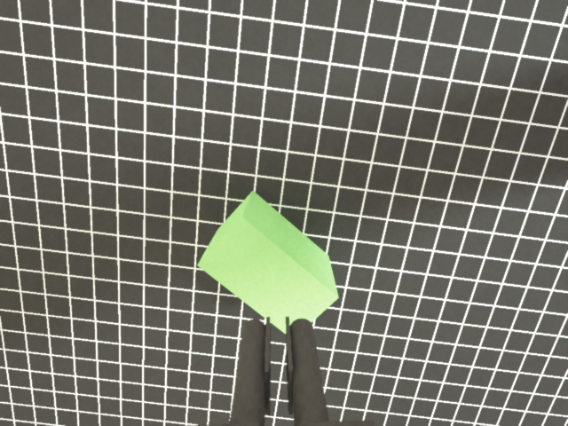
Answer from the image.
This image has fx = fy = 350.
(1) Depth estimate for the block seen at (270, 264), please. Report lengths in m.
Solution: 0.198
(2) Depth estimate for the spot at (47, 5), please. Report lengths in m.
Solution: 0.212
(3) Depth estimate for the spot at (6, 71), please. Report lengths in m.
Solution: 0.224
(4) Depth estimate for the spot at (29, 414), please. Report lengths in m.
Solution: 0.311
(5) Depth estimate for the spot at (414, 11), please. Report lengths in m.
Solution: 0.209
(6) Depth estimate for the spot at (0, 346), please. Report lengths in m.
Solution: 0.289
